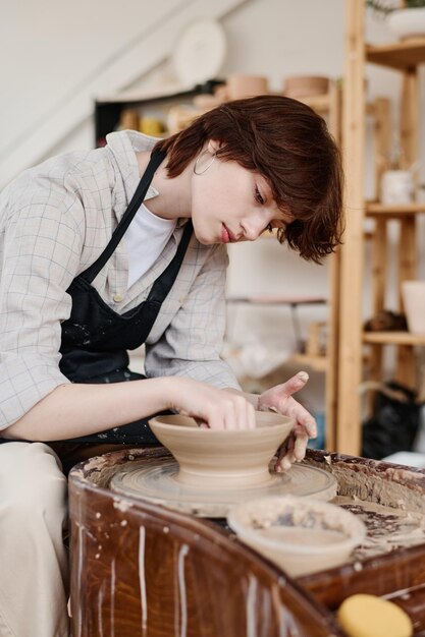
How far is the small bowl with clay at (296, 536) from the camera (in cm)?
110.8
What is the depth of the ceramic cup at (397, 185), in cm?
344.9
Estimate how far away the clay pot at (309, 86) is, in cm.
372.9
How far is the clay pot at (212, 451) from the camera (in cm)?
132.5
